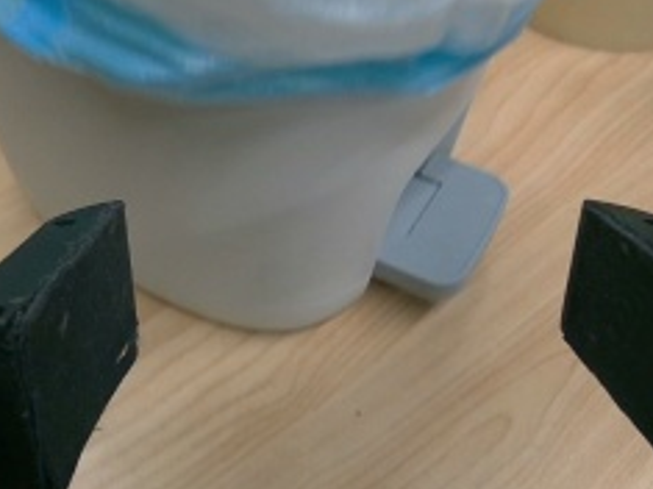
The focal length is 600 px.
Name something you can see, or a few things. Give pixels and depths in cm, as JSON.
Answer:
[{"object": "pedal", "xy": [443, 229], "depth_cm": 24.0}]

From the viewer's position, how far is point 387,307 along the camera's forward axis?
0.823ft

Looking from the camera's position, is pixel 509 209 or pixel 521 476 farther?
pixel 509 209

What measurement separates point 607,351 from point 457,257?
136mm

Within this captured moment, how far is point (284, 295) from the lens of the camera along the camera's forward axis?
0.22 meters

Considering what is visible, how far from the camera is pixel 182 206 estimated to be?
181 millimetres

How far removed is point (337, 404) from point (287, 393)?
1.9 cm

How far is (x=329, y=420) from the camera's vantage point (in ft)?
0.71

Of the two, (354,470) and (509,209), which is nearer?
(354,470)

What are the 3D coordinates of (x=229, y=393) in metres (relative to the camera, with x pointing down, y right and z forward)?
(0.055, -0.036, 0.219)

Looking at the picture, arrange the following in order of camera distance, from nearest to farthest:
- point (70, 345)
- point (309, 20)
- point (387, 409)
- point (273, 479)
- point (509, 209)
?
point (70, 345)
point (309, 20)
point (273, 479)
point (387, 409)
point (509, 209)

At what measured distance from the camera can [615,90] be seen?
371 mm

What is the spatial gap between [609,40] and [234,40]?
352mm

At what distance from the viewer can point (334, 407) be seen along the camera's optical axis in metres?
0.22

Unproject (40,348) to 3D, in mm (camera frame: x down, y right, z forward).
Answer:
(13, -35, 72)

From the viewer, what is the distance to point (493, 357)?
0.24m

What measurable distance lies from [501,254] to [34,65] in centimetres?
20.4

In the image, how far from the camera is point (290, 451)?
0.682 feet
